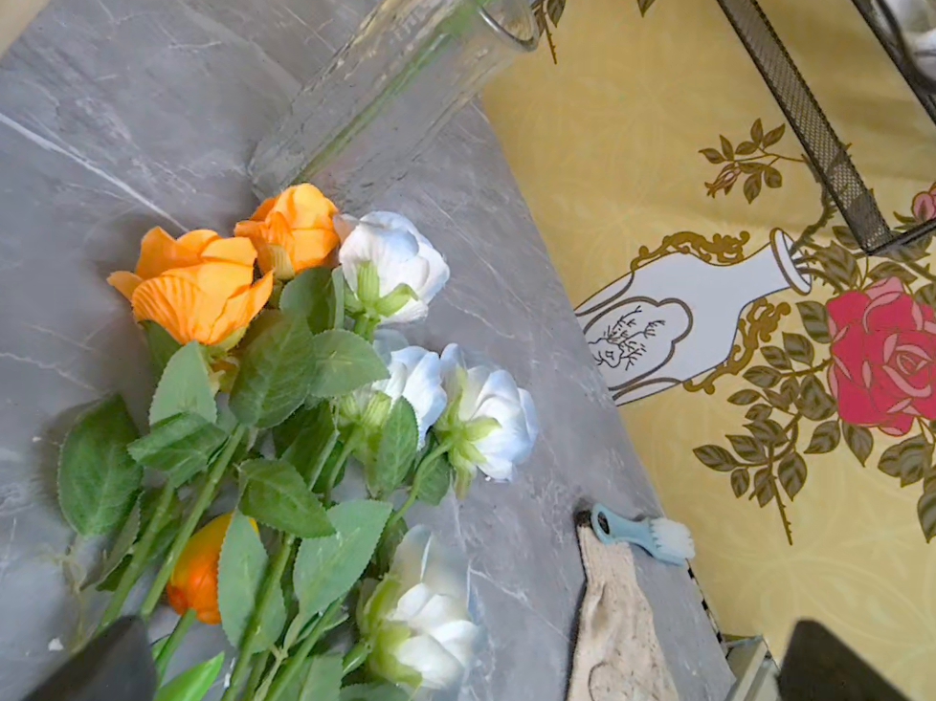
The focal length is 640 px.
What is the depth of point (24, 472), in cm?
26.3
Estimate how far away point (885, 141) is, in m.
0.582
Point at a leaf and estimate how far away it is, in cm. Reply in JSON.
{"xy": [98, 473], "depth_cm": 27.5}
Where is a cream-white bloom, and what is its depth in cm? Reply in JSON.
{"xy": [397, 274], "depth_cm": 37.9}
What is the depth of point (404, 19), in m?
0.339
